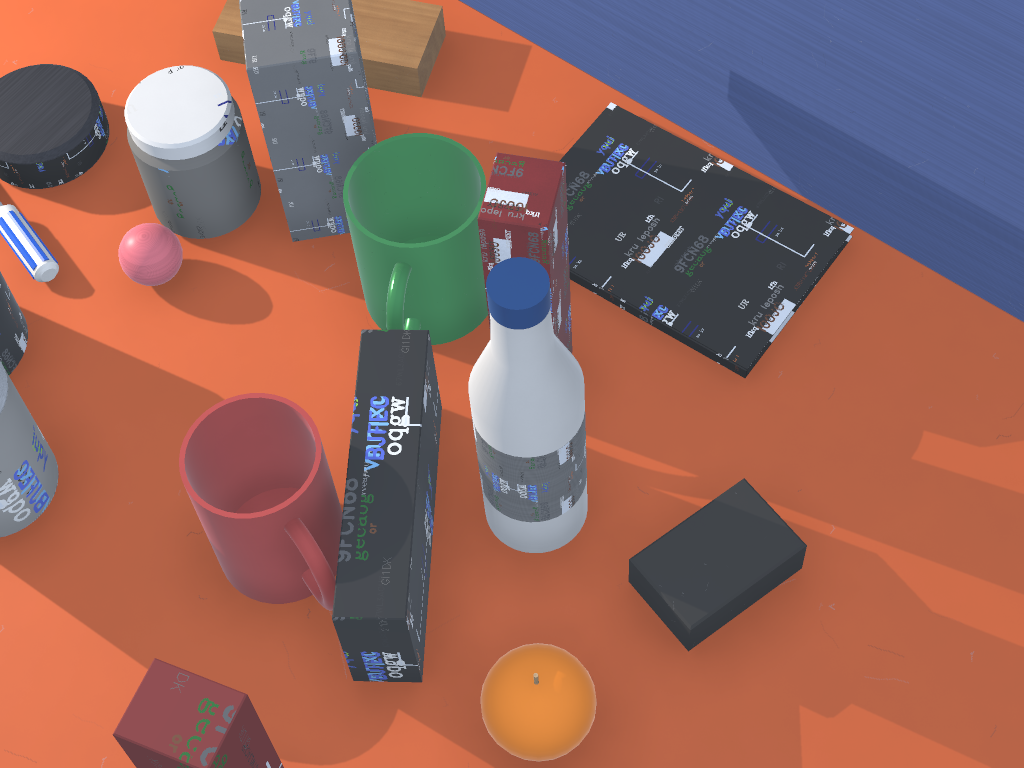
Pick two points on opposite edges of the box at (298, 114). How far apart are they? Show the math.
Actual span ≈ 6.5 cm
Edges: (260, 122), (369, 102)
Apparent span = √((369 - 260)² + (122 - 102)²) = 111 px
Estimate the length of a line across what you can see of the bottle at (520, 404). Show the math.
Actual span ≈ 5.8 cm
Edges: (471, 406), (584, 403)
Apparent span = √((584 - 471)² + (406 - 403)²) = 113 px
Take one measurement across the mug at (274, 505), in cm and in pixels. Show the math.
Actual span ≈ 7.3 cm
Edges: (203, 527), (334, 488)
Apparent span = √((334 - 203)² + (527 - 488)²) = 137 px
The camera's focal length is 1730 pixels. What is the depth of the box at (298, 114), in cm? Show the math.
Distance = focal length × actual span / apparent span = 1730 × 6.5 / 111 = 101.3 cm
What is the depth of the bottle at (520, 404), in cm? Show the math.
Distance = focal length × actual span / apparent span = 1730 × 5.8 / 113 = 88.8 cm
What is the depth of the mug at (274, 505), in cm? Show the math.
Distance = focal length × actual span / apparent span = 1730 × 7.3 / 137 = 92.2 cm
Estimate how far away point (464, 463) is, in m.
1.03
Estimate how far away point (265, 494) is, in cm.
101.9
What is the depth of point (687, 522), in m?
0.96
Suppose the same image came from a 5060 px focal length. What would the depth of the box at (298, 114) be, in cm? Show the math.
Distance = focal length × actual span / apparent span = 5060 × 6.5 / 111 = 296.3 cm
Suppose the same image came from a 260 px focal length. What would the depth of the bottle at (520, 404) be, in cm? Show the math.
Distance = focal length × actual span / apparent span = 260 × 5.8 / 113 = 13.3 cm
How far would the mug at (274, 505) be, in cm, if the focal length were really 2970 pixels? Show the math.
Distance = focal length × actual span / apparent span = 2970 × 7.3 / 137 = 158.3 cm
